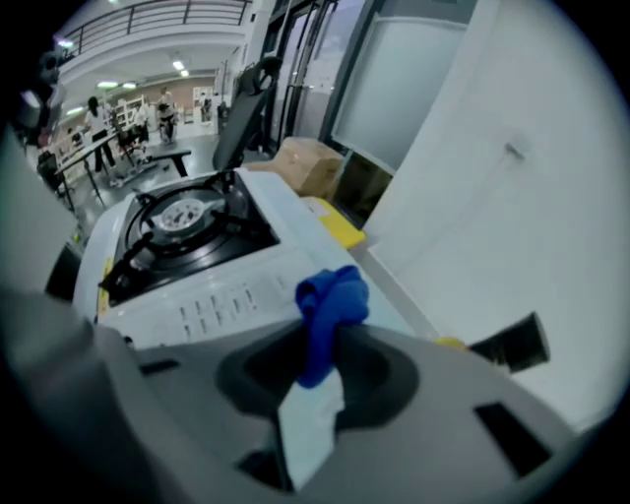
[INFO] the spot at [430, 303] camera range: 66.5 cm
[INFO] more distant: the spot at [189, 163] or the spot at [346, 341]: The spot at [189, 163]
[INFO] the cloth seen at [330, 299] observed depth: 10.3 cm
